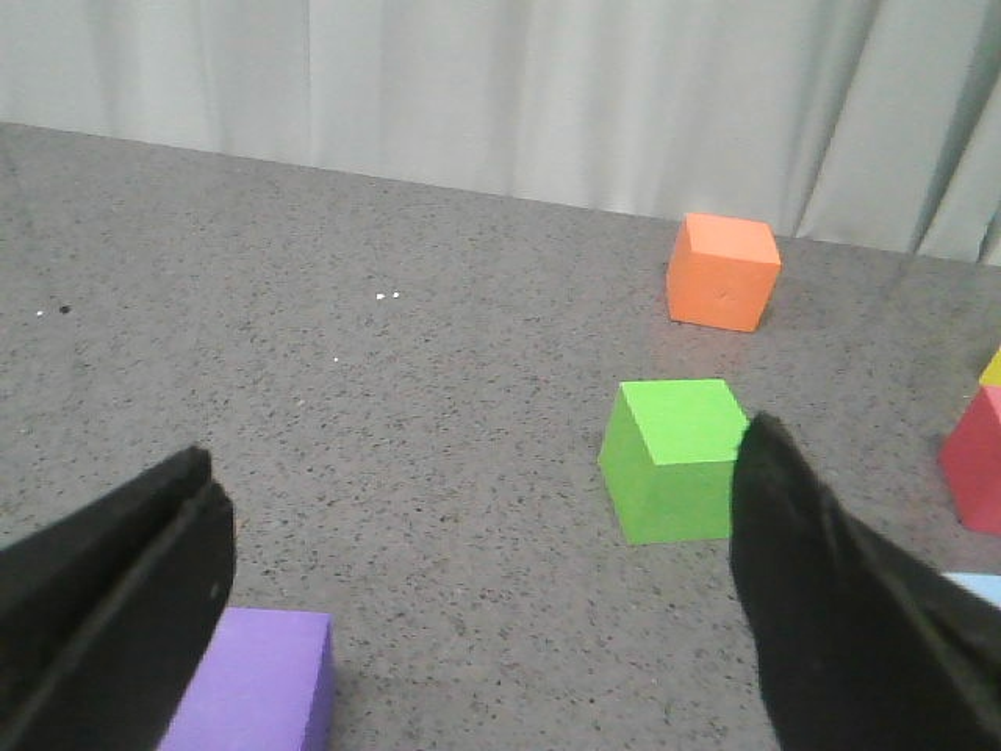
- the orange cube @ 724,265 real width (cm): 7.7
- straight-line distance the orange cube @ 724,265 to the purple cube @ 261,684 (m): 0.399
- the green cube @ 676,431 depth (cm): 38.7
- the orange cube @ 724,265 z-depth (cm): 53.6
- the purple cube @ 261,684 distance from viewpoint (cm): 26.5
